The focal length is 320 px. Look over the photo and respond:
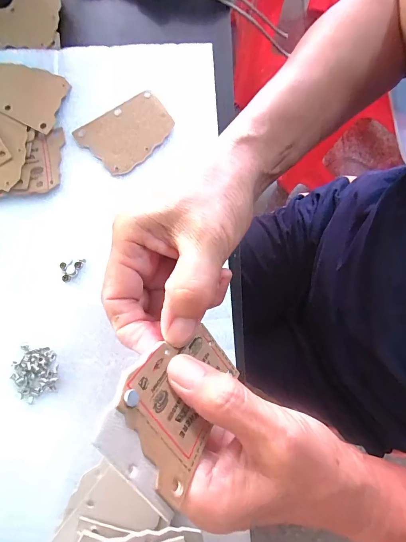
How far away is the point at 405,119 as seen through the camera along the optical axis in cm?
55.9

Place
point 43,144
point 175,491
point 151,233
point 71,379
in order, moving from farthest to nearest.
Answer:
point 43,144 > point 71,379 > point 151,233 > point 175,491

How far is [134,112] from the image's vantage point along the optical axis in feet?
0.900

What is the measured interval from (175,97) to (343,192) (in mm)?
266

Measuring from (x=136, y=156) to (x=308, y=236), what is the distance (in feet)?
0.814

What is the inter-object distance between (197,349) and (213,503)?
0.230 ft

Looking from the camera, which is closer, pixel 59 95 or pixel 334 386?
pixel 59 95

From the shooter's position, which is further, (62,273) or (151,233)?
(62,273)

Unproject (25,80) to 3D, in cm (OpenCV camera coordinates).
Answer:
(-15.7, -16.9, 28.1)

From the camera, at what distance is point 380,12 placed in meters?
0.229

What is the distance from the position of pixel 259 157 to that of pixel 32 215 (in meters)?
0.188

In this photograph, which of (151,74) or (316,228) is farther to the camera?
(316,228)

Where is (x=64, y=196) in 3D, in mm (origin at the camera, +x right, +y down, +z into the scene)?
(-115, -62, 262)

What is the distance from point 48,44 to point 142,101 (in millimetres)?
116

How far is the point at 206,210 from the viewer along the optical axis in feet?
0.539

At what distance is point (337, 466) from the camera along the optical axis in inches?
5.96

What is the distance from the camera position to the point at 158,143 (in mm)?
269

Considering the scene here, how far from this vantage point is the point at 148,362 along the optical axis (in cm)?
14.8

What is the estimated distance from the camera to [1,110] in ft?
0.888

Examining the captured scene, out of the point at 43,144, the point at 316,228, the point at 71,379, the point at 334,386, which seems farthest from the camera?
the point at 316,228

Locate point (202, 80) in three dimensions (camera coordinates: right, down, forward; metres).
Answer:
(0.000, -0.168, 0.280)

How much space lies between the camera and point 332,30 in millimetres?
232

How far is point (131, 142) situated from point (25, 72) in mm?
120
